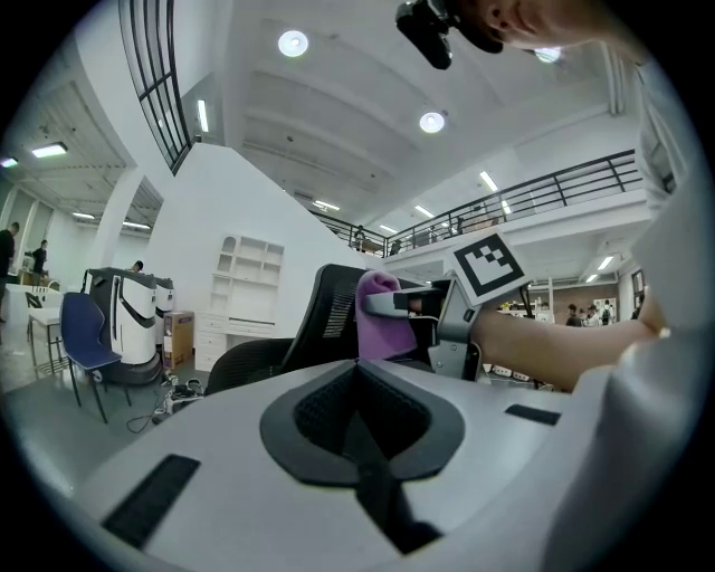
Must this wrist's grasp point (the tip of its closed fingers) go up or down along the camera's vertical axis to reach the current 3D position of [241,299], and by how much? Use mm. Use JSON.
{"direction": "down", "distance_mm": 209}

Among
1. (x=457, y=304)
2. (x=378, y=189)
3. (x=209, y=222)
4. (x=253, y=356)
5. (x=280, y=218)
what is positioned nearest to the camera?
(x=457, y=304)

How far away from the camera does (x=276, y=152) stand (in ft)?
14.986

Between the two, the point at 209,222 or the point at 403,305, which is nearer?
the point at 403,305

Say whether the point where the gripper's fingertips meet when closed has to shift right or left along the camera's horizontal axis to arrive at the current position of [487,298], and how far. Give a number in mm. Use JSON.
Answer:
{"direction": "right", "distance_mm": 106}

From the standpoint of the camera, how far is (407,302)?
0.576 ft

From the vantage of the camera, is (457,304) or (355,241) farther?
(355,241)

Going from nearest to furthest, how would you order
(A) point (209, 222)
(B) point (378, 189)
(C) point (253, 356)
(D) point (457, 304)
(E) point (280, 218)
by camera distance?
(D) point (457, 304) < (C) point (253, 356) < (A) point (209, 222) < (E) point (280, 218) < (B) point (378, 189)

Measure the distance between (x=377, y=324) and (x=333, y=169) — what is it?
6625 mm

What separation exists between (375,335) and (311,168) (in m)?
6.815

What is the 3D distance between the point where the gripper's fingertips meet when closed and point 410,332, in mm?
97

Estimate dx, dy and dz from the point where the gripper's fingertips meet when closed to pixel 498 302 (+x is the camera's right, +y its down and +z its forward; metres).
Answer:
(0.124, -0.034, 0.018)

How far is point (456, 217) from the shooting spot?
378.8 cm

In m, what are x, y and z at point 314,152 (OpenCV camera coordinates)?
(-1.392, -4.292, 4.698)

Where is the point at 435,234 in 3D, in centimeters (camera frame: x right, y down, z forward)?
(221.0, -133.0, 437.5)

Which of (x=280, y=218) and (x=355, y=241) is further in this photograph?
(x=355, y=241)

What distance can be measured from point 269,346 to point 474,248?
0.259 m

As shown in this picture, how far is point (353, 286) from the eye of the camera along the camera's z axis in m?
0.250

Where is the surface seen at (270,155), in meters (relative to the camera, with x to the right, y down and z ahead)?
(-2.993, -4.407, 4.700)

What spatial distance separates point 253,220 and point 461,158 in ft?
18.305

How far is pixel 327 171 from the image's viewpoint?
17.762ft

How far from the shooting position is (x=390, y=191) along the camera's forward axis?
5860 mm

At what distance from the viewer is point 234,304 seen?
2014 mm

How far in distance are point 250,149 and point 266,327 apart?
6211 millimetres

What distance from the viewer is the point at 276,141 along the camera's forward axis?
13.743 ft

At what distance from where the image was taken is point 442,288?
159mm

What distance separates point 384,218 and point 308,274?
5.518 metres
